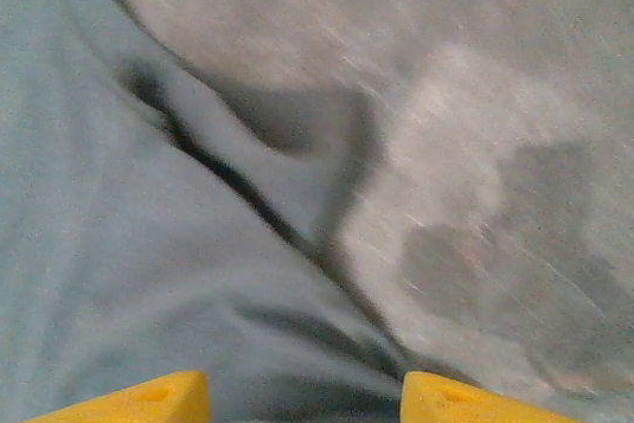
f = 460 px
> What distance along the pointing axis separates the jaws from the grey fabric @ (98, 258)? (in cm)
13.1
> Can you confirm the grey fabric @ (98, 258) lies to the right of the end effector?
no
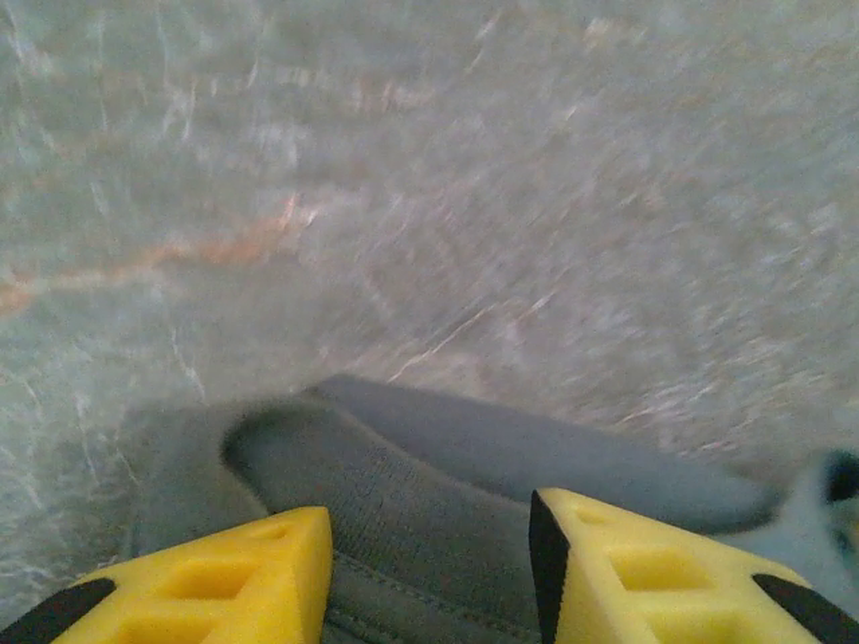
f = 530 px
> What distance along the pointing axis separates the jaws from the grey cloth @ (424, 479)? (in cm)
1.9
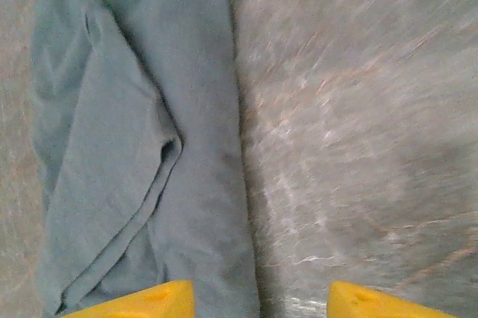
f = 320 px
> What distance along the pointing axis separates the jaws from the cloth @ (136, 87)? (in cm)
12.4
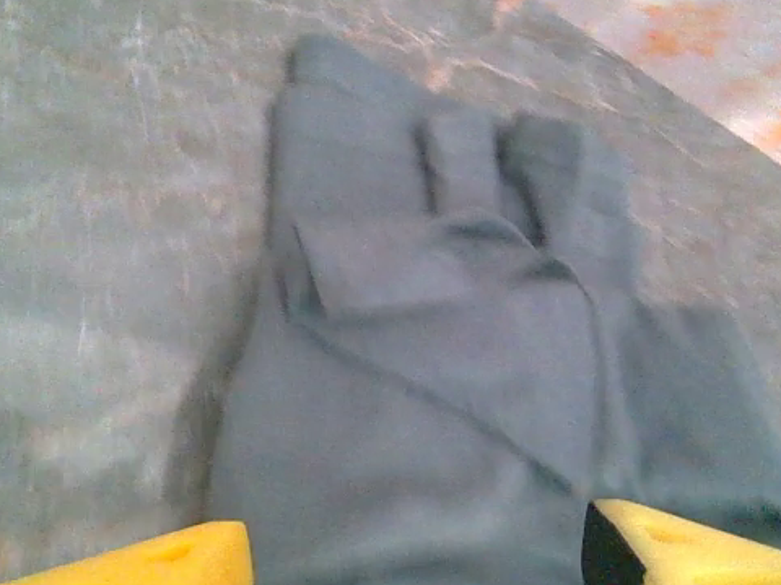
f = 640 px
> What distance along the pointing axis separates the jaws from the grey cloth @ (420, 418)? (in cm)
12.3
